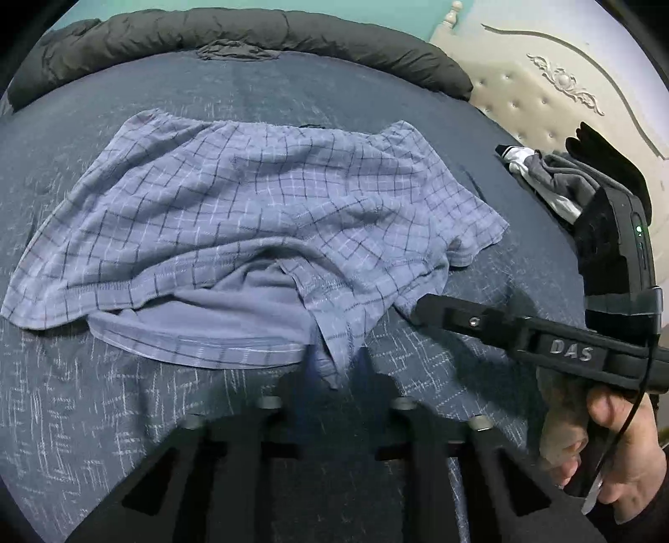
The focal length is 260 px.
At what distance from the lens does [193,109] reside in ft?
0.70

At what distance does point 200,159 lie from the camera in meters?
0.17

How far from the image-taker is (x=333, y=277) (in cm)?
15.3

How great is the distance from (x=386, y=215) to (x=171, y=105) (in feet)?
0.95

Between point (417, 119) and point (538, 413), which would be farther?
point (417, 119)

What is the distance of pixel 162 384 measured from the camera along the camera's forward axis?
95 mm

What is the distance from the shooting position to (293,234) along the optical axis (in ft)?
0.51

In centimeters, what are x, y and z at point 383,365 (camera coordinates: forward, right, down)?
(13.9, 2.6, 4.2)

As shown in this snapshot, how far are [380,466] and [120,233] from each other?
0.657ft

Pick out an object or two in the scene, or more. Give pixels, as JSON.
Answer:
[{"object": "dark blue bedspread", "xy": [105, 418]}]

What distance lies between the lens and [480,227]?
24.7 centimetres

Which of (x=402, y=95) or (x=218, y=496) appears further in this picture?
(x=402, y=95)

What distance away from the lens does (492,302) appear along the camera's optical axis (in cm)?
19.9

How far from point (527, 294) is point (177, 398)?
11.99 inches

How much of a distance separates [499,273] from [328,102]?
0.34 m

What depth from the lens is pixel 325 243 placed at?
0.16 m

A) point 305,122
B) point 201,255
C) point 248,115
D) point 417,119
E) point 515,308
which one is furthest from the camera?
point 417,119

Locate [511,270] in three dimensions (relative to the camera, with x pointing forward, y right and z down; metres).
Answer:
(0.237, 0.189, -0.020)
